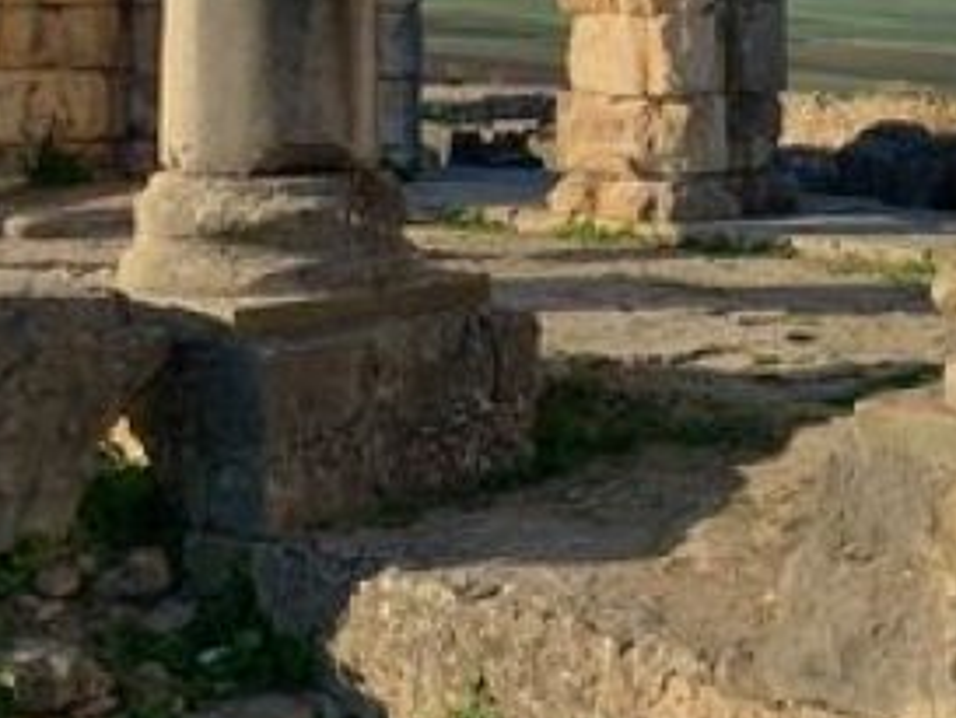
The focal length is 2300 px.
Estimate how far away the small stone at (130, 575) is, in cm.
612.5
